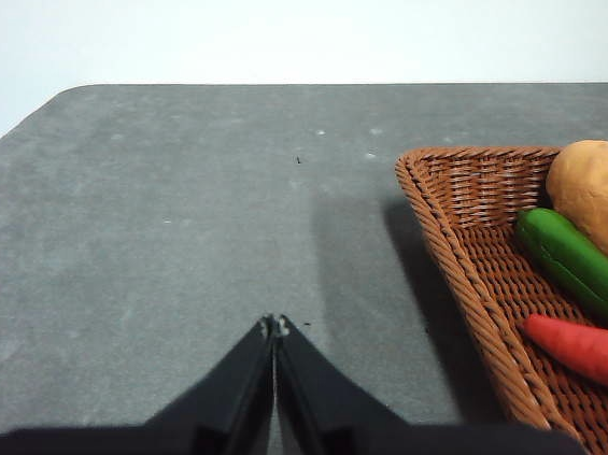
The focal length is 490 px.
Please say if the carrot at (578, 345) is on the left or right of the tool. Right
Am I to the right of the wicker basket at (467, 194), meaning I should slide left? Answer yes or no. No
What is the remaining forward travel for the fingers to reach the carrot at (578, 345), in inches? 4 inches
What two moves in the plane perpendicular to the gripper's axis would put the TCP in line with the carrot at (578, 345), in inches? 6 inches to the right, 3 inches down
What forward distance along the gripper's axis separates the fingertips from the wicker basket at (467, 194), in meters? 0.26 meters
